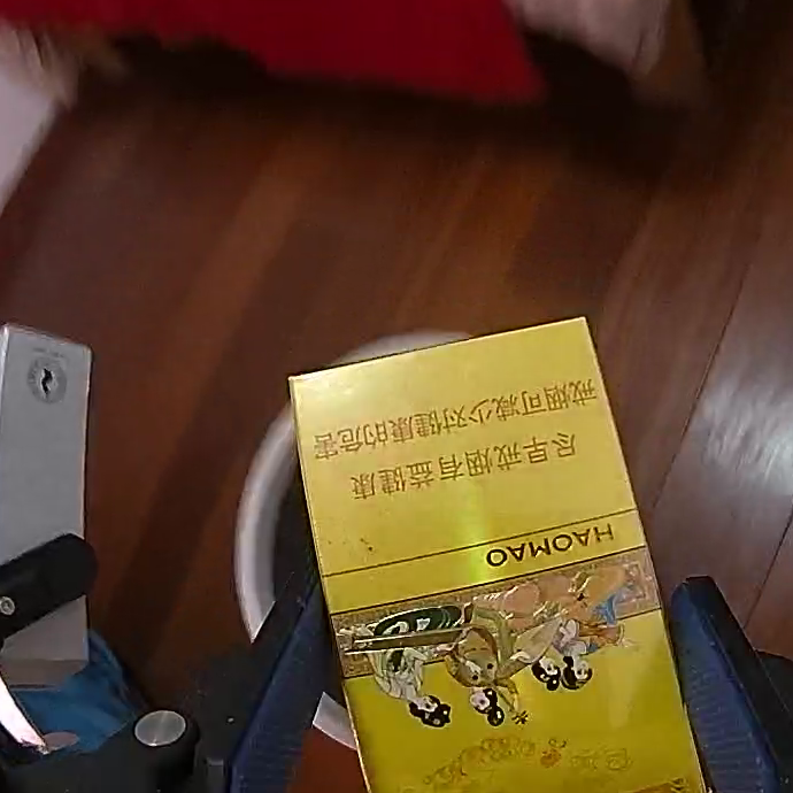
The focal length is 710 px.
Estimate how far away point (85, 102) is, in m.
1.357
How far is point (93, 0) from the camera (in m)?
0.886
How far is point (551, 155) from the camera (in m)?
0.771
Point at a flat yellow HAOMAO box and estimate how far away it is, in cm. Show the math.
Location: (495, 605)
Edges: (338, 659), (657, 585)
Apparent size = sqrt((657 - 338)^2 + (659 - 585)^2) = 327 px
Real size ≈ 5.5 cm
Distance from the camera = focal length * real size / apparent size = 710 * 5.5 / 327 = 11.9 cm
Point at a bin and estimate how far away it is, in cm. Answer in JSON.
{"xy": [266, 501], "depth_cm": 43.3}
